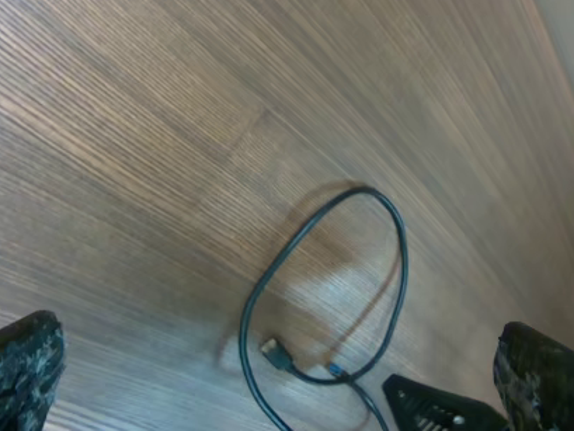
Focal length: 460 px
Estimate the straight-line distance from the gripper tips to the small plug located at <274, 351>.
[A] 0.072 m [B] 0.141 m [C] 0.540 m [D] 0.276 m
[D]
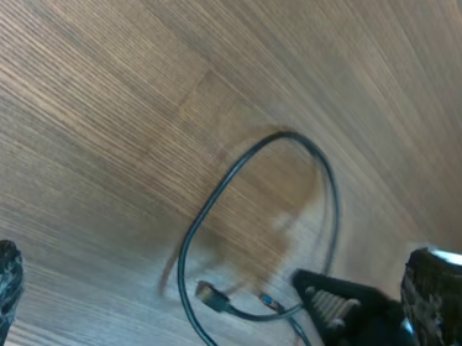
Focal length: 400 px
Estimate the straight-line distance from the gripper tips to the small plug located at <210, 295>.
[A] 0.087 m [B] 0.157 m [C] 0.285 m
[C]
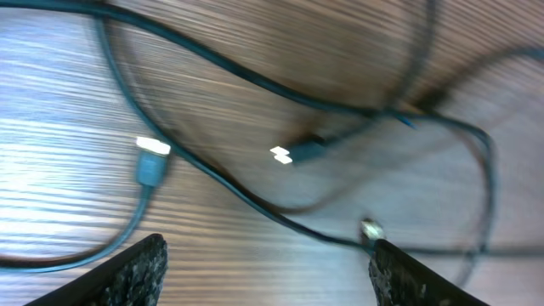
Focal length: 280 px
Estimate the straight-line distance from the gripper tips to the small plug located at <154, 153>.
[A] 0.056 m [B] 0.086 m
[B]
